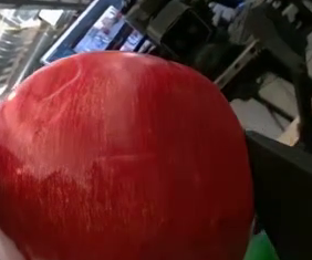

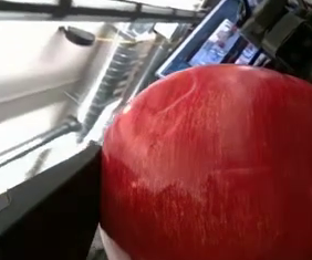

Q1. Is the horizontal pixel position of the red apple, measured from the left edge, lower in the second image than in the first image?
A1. no

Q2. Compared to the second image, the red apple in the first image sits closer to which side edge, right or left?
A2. left

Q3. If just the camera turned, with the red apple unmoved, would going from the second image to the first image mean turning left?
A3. no

